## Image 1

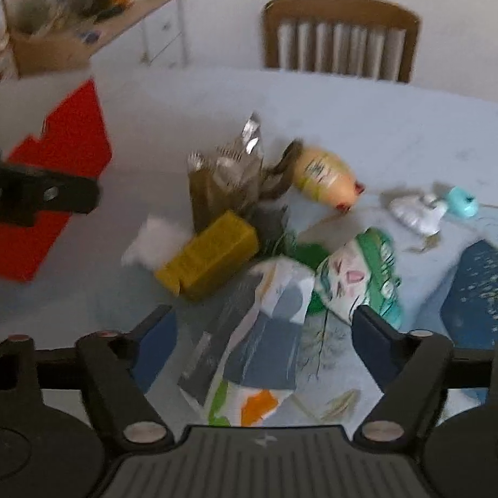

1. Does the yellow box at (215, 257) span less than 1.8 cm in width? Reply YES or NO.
NO
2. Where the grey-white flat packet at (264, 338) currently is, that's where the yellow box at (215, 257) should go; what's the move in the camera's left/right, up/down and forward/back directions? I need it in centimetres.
right: 3.7 / down: 3.6 / back: 8.8
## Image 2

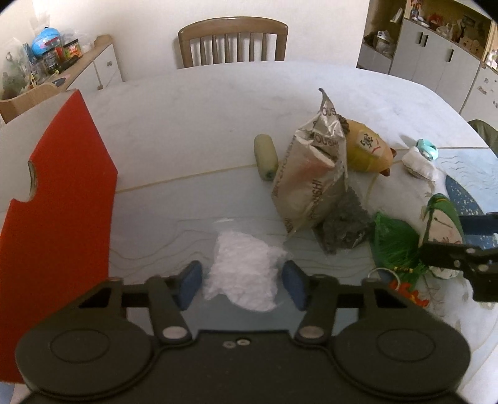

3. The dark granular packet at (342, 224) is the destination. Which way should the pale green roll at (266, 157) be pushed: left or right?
right
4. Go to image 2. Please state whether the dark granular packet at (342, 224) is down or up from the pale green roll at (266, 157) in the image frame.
down
